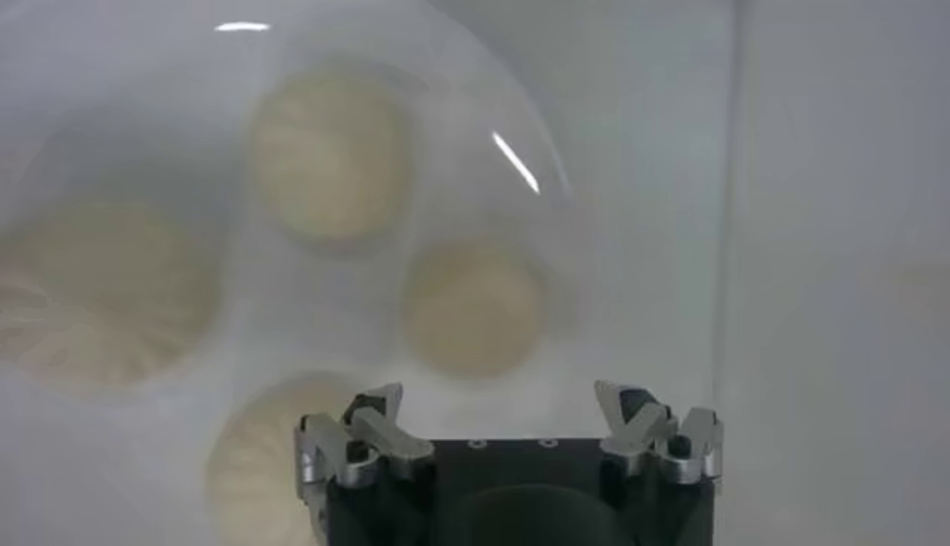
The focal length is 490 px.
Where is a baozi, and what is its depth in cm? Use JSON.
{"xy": [475, 307], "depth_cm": 29.4}
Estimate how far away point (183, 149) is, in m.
0.23
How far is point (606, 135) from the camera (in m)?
0.33
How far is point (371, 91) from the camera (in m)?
0.26
